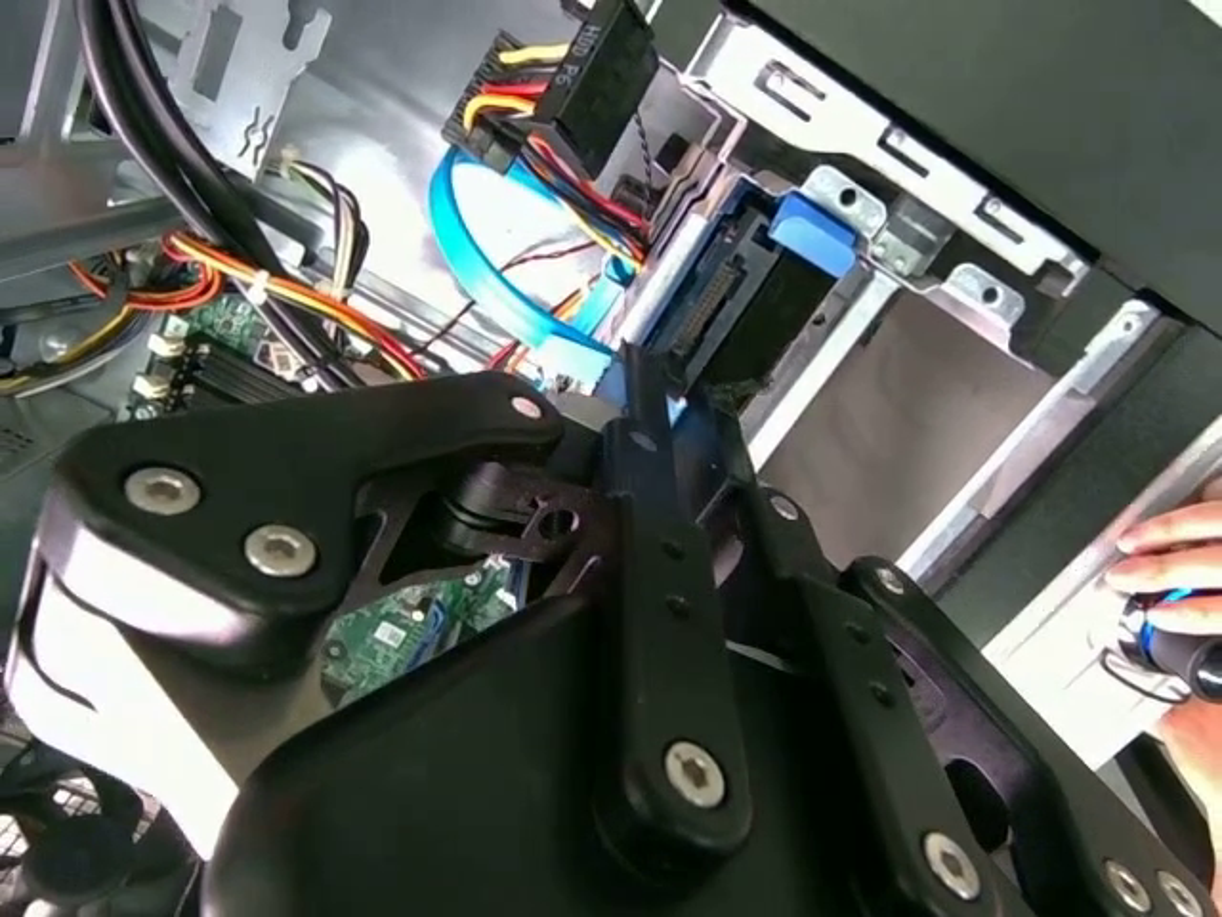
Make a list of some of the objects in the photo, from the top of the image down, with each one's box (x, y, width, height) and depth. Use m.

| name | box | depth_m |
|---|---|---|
| metal drive bracket | [172, 0, 160, 180] | 0.227 |
| black cable | [76, 0, 287, 390] | 0.173 |
| black power connector | [533, 0, 126, 178] | 0.117 |
| metal drive bracket | [685, 15, 401, 268] | 0.127 |
| black power connector | [441, 31, 88, 143] | 0.156 |
| black cable | [489, 63, 69, 21] | 0.127 |
| black cable | [298, 162, 72, 128] | 0.252 |
| orange and red wire | [71, 233, 355, 145] | 0.210 |
| black cable | [0, 292, 99, 35] | 0.289 |
| green circuit board | [187, 294, 80, 63] | 0.306 |
| metal drive bracket | [897, 300, 262, 279] | 0.142 |
| black cable | [0, 311, 157, 86] | 0.300 |
| green circuit board | [323, 560, 193, 147] | 0.375 |
| black computer fan | [0, 741, 195, 176] | 0.297 |

